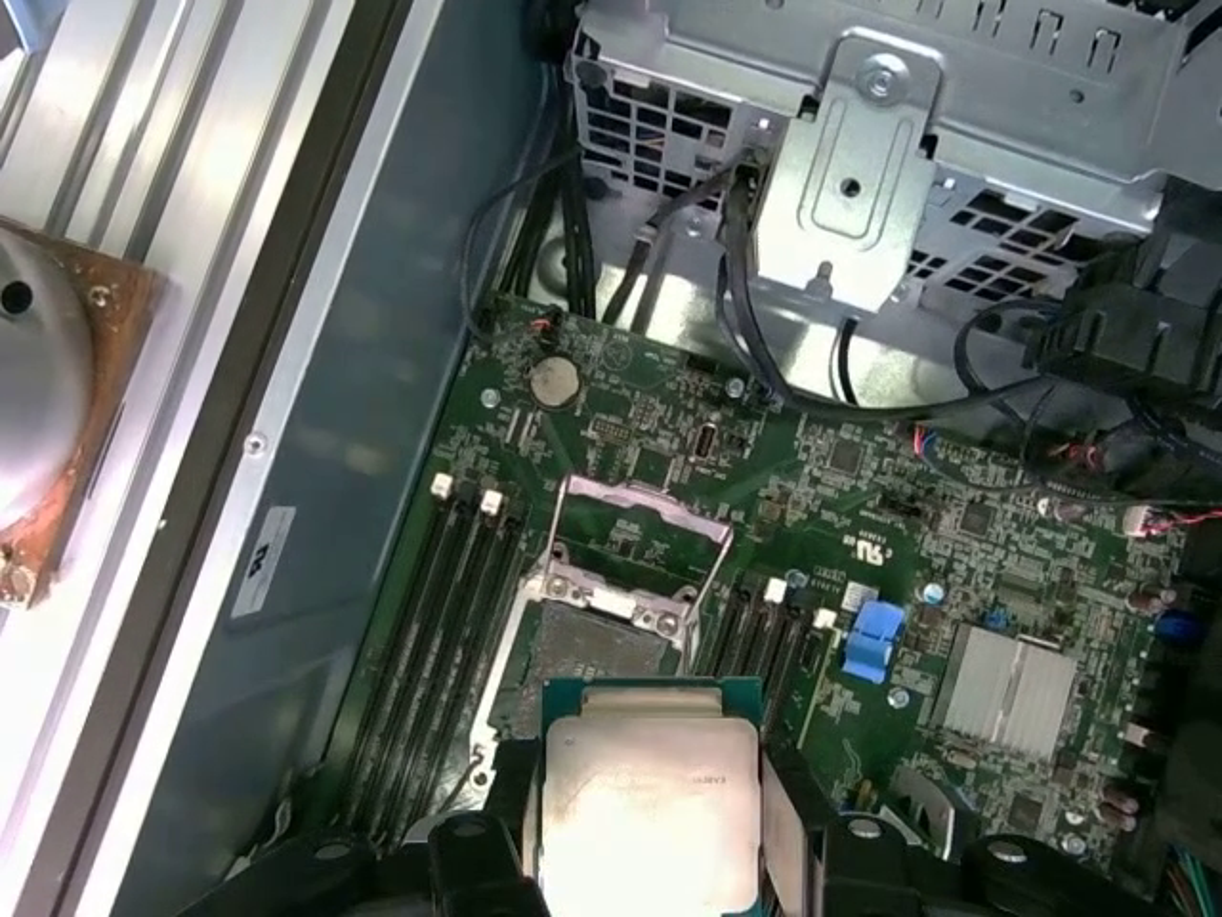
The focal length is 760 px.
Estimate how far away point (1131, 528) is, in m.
0.303
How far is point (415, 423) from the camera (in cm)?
28.7
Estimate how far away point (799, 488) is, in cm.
30.9
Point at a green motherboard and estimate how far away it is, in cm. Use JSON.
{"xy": [842, 520], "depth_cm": 30.8}
